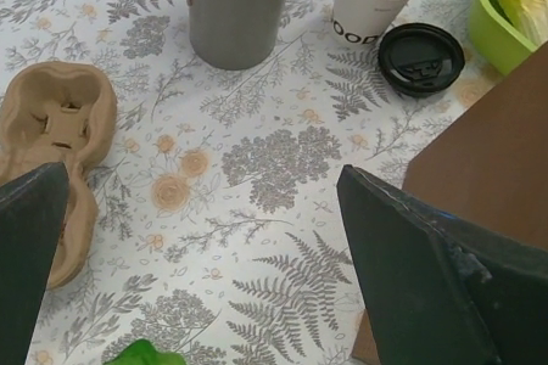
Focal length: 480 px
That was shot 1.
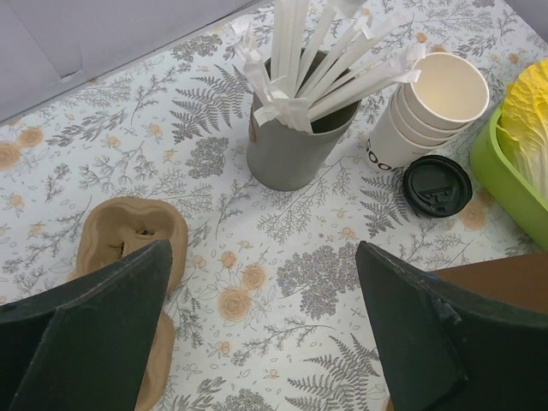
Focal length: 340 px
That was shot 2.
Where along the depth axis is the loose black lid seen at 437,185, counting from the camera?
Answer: around 47.7 centimetres
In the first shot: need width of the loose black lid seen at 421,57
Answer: around 9.4 centimetres
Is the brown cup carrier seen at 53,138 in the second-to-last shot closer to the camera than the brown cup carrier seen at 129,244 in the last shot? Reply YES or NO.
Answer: NO
